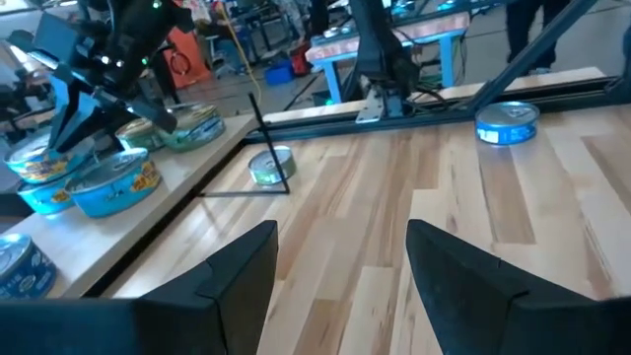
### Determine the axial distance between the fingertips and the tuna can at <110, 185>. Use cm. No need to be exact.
Around 18 centimeters to go.

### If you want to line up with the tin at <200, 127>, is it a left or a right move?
Confirmed: left.

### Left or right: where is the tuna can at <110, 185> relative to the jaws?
Left, as far as I can tell.

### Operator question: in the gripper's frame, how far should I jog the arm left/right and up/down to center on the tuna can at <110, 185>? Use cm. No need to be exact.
The gripper should go 21 centimeters to the left and 5 centimeters down.

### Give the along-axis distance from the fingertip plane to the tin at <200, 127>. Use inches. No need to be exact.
The tin at <200, 127> is 12 inches ahead.

